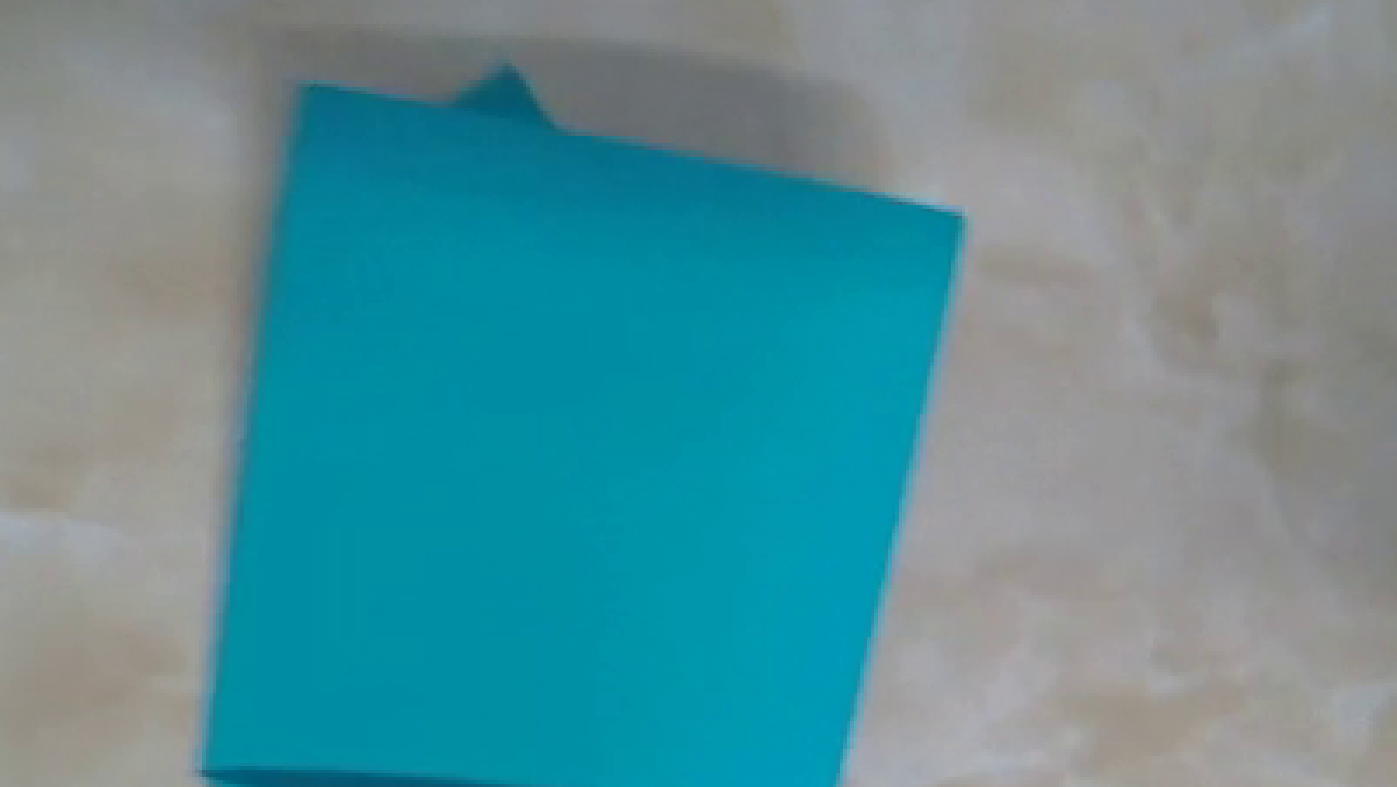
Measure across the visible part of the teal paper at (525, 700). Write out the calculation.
Real size ~ 10.0 cm
Opposite edges: (220, 647), (840, 756)
Size in the image = sqrt((840 - 220)**2 + (756 - 647)**2) = 630 px
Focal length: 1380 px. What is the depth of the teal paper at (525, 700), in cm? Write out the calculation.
Distance = focal length * real size / size in the image = 1380 * 10.0 / 630 = 21.9 cm
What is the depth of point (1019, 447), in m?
0.237
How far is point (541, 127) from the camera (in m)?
0.212
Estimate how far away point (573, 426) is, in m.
0.206
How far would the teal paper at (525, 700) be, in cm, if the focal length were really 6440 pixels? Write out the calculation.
Distance = focal length * real size / size in the image = 6440 * 10.0 / 630 = 102.2 cm
